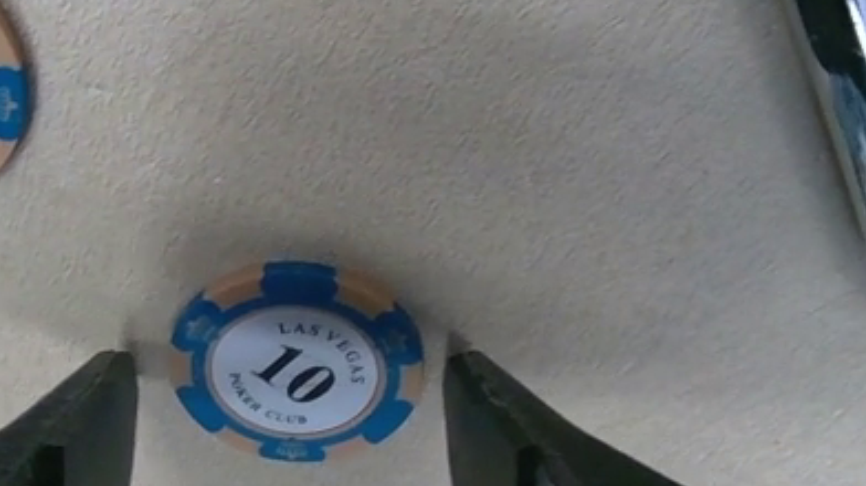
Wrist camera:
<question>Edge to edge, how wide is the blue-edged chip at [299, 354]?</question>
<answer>0.039 m</answer>
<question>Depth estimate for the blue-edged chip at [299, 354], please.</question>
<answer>0.148 m</answer>
